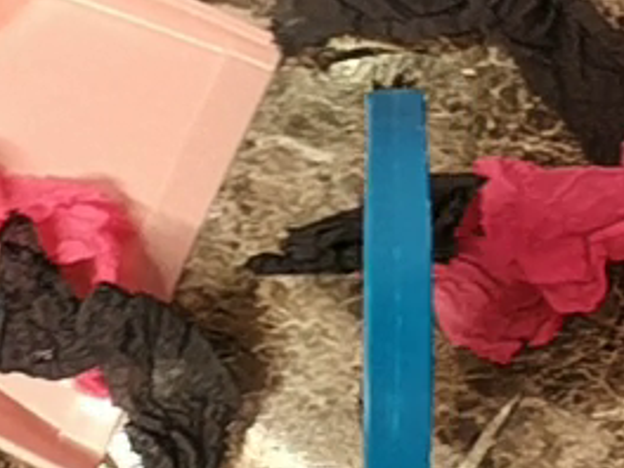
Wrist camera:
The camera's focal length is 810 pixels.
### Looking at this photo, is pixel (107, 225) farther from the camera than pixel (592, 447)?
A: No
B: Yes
B

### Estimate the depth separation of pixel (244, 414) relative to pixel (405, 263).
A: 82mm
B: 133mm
B

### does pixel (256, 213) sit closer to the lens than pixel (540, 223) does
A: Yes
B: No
B

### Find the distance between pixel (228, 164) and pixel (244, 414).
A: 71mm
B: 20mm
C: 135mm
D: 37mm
A

